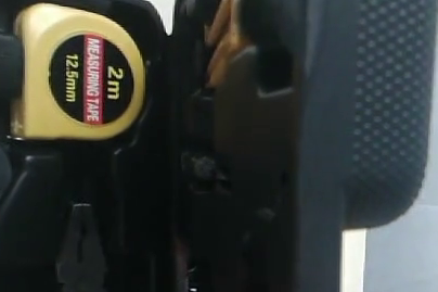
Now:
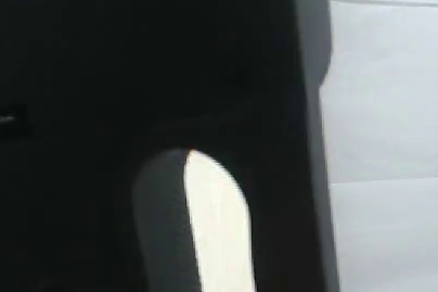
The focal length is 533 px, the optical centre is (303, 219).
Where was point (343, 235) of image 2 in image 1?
[409, 266]
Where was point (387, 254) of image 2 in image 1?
out of view
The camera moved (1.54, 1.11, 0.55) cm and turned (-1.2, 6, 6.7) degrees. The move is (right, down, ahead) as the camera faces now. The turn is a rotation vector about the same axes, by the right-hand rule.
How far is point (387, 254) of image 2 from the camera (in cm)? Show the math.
In image 1: out of view, so can't triangulate
Estimated depth: about 55.3 cm
